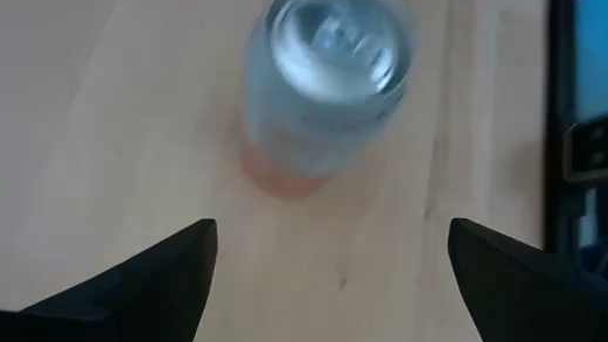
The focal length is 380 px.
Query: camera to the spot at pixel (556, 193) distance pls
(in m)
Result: About 0.284 m from the camera.
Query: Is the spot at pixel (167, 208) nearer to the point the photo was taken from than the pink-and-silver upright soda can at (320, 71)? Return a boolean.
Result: False
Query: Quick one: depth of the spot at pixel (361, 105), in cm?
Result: 13.3 cm, roughly.
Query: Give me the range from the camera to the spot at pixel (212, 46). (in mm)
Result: Roughly 252 mm.
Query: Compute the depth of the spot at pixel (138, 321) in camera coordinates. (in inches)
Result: The spot at pixel (138, 321) sits about 2.6 in away.
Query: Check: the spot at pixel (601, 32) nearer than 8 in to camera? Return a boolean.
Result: False
